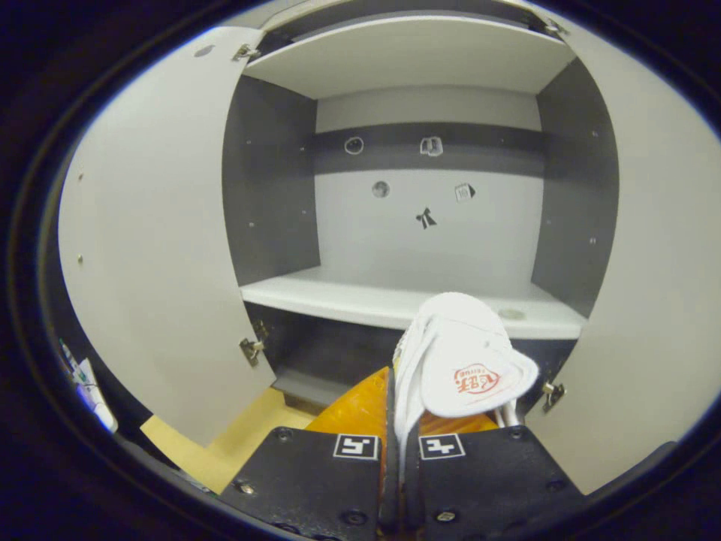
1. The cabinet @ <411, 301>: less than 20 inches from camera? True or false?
true
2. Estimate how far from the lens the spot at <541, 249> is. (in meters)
0.365
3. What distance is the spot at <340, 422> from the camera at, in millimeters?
83
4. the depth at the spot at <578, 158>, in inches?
7.1
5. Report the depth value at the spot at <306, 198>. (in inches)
19.7
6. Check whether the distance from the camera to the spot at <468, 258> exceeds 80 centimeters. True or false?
false
